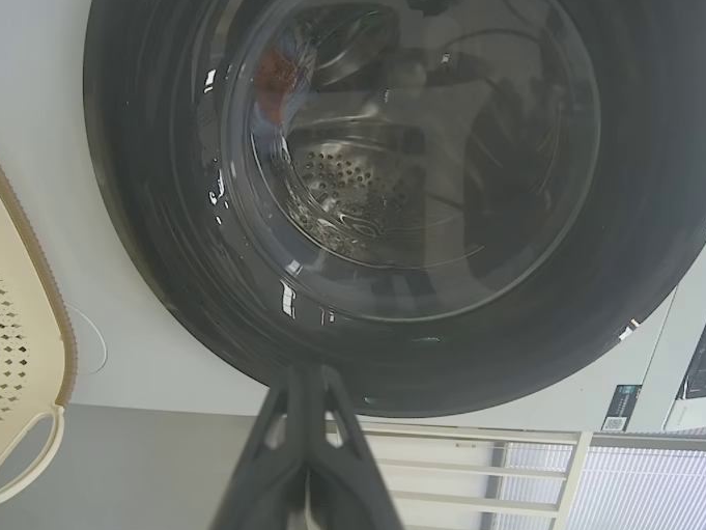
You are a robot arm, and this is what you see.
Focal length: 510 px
closer one (point <248, 371>, point <672, 107>): Point <672, 107>.
closer one (point <89, 375>, point <77, 95>): Point <77, 95>.
point <485, 360> range from camera: 42.5 centimeters.
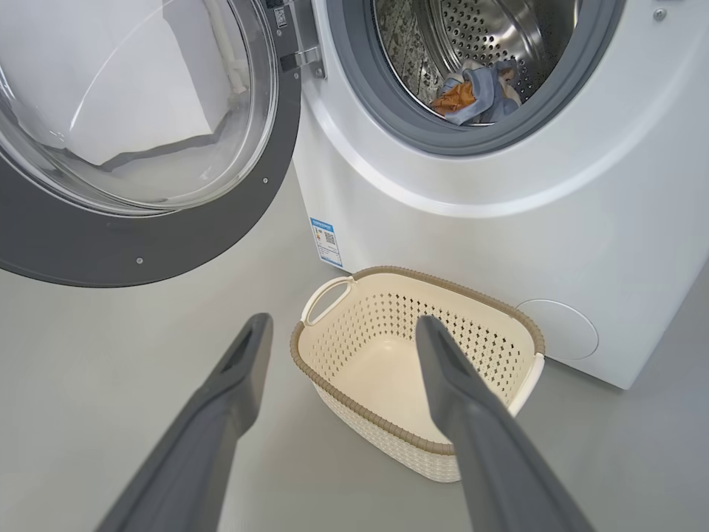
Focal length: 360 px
closer one (point <331, 343>, point <329, 237>): Point <331, 343>.
closer one (point <341, 152>, point <684, 19>): Point <684, 19>.
point <589, 308> range from camera: 41.9 centimeters.
